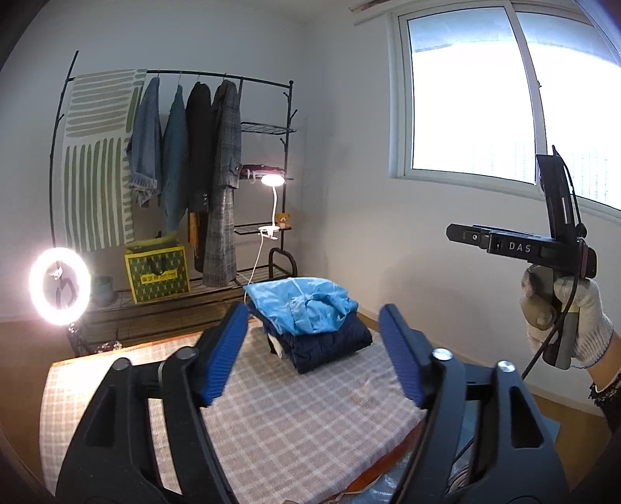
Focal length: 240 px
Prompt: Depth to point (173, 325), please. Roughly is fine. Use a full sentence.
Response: The camera is separated from point (173, 325) by 118 cm.

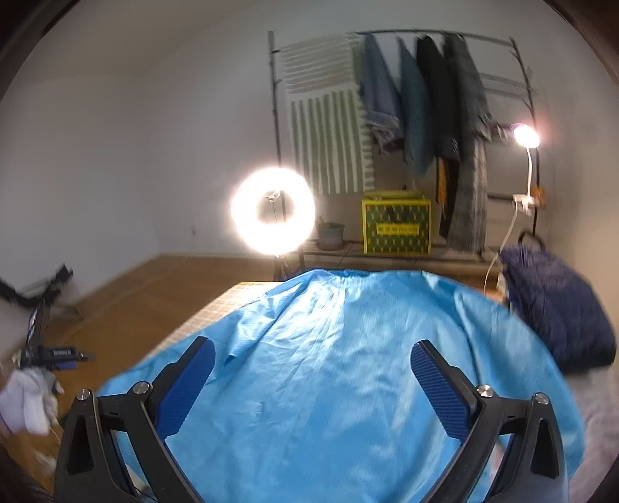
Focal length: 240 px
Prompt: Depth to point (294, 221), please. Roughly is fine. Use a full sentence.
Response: The camera is separated from point (294, 221) by 84 cm.

